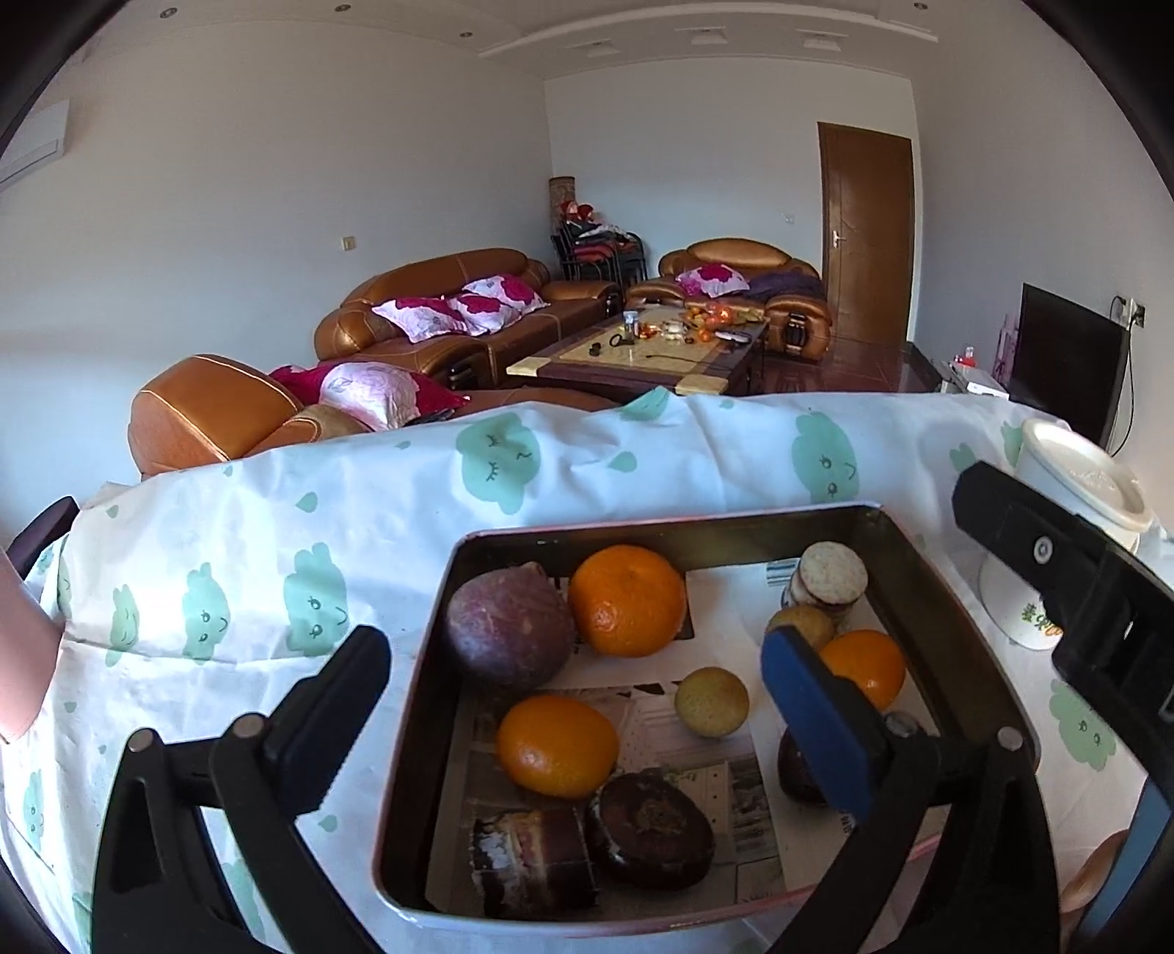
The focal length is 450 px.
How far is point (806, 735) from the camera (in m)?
0.075
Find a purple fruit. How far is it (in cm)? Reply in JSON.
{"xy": [507, 624], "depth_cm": 14.5}
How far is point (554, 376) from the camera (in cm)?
151.0
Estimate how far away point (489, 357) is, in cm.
217.1
